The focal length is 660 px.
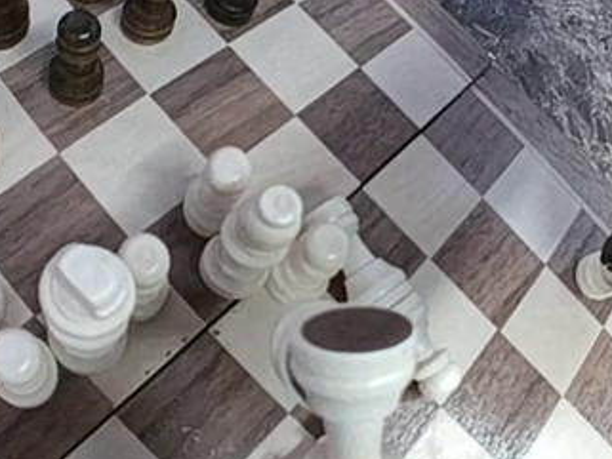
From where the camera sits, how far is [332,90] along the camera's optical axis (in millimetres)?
195

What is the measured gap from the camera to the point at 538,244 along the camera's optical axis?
0.658 ft

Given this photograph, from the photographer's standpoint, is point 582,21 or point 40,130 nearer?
point 40,130

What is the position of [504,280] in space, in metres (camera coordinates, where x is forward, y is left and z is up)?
(0.191, -0.060, -0.016)

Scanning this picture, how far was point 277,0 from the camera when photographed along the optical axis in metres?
0.201

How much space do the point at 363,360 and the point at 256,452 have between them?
8.5 cm

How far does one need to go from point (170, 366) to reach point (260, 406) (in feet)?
0.077

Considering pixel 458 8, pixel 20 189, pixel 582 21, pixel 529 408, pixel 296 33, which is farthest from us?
pixel 582 21

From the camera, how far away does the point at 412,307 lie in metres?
0.162

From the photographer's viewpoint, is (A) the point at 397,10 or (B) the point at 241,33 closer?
(B) the point at 241,33

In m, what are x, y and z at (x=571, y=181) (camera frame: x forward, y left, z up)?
(0.216, -0.093, 0.016)

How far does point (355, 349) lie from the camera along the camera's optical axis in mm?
77

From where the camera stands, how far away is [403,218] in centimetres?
18.7

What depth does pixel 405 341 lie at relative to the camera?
0.079 metres

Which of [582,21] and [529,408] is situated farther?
[582,21]

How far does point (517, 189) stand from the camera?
0.677 feet

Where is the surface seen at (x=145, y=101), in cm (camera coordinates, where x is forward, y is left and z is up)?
(17.3, 4.4, 3.4)

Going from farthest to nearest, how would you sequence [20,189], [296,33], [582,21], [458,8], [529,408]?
1. [582,21]
2. [458,8]
3. [296,33]
4. [529,408]
5. [20,189]

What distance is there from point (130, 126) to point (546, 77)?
188mm

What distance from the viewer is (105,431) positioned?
14.0 cm

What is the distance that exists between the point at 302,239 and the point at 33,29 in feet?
0.320

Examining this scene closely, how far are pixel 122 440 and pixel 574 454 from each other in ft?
0.420
